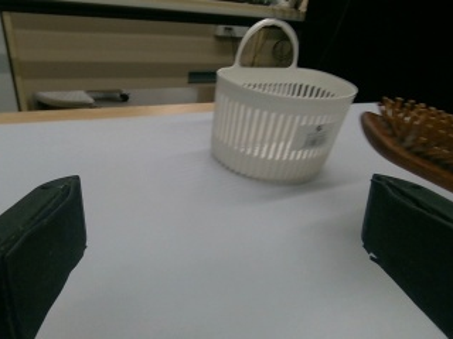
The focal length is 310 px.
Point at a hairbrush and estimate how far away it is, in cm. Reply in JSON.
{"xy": [435, 140], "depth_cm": 22.1}
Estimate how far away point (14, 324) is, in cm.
6.0
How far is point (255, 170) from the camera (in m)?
0.339
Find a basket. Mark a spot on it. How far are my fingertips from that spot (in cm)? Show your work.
Where the fingertips would meet: at (216, 189), depth ≈ 11.4 cm
Basket: at (279, 119), depth ≈ 30.2 cm
Forward = object depth − fingertip depth = 30.2 − 11.4 = 18.8 cm
Right of the fingertips ≈ 7.8 cm
Down from the fingertips ≈ -5.7 cm
Total distance = √(forward² + right² + down²) = √(18.8² + 7.8² + (-5.7)²) = 21.1 cm
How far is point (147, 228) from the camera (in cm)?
26.3
